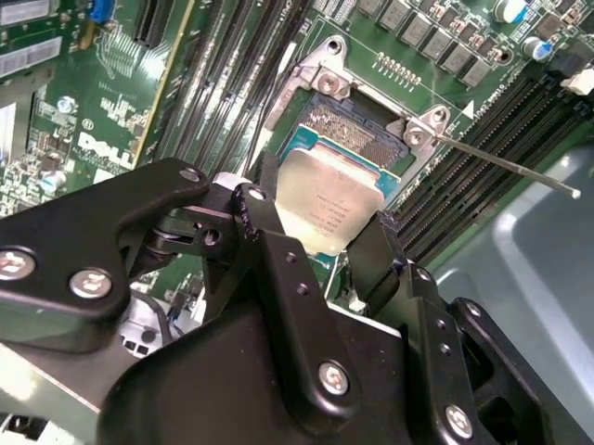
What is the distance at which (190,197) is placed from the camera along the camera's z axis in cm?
9.8

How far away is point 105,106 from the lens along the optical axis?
0.552 feet

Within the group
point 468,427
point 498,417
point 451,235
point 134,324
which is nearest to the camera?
point 468,427

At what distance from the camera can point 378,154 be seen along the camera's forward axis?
17.3 cm

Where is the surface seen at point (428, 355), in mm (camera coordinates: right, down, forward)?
(29, 30, 81)

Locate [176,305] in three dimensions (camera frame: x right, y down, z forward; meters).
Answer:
(-0.078, 0.056, 0.240)

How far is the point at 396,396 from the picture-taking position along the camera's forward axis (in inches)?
2.94

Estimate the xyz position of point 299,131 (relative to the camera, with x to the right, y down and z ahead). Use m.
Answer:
(0.001, -0.032, 0.132)

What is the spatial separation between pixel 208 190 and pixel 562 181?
167 mm

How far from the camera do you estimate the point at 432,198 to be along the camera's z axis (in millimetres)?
186

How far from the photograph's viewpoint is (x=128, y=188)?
8.6 cm

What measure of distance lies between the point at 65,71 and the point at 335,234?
13.8cm

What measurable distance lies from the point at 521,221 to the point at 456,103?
7.2 cm

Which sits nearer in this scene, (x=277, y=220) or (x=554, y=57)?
(x=277, y=220)

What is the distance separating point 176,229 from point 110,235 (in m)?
0.03

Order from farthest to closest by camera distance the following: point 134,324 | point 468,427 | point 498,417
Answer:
point 134,324, point 498,417, point 468,427

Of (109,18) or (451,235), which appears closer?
(109,18)

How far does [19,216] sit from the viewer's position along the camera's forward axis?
65 mm

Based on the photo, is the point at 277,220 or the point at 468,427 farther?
the point at 277,220

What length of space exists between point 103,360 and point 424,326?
70 mm

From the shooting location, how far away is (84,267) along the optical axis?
0.204ft

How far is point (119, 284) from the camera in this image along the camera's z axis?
0.06 meters
